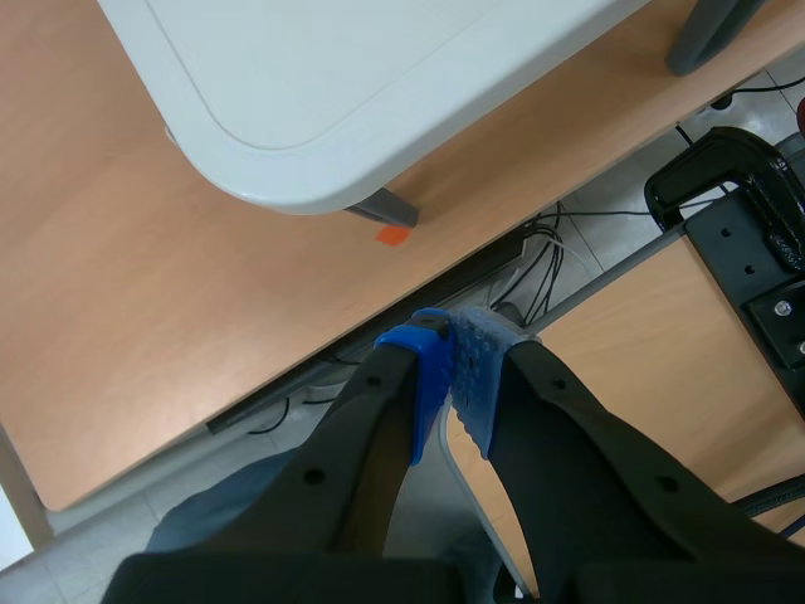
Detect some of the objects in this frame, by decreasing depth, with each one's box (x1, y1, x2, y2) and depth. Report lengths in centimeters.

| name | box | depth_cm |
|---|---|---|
| orange sticky note | [376, 225, 411, 247] | 41.8 |
| black metal clamp | [645, 127, 805, 417] | 33.8 |
| white plastic step stool | [99, 0, 648, 224] | 19.4 |

